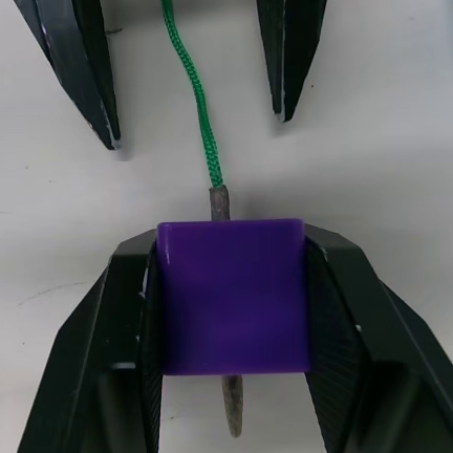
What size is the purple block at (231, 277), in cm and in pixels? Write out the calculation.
Real size ≈ 2.8 cm
Endpoints: (229, 221), (236, 373)
Apparent size = √((236 - 229)² + (373 - 221)²) = 152 px
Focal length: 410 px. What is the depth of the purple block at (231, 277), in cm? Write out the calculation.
Depth = focal length × real size / apparent size = 410 × 2.8 / 152 = 7.6 cm
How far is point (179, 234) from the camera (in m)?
0.078
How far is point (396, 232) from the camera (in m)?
0.102
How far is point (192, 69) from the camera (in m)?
0.111
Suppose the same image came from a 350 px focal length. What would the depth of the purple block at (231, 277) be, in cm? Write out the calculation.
Depth = focal length × real size / apparent size = 350 × 2.8 / 152 = 6.4 cm
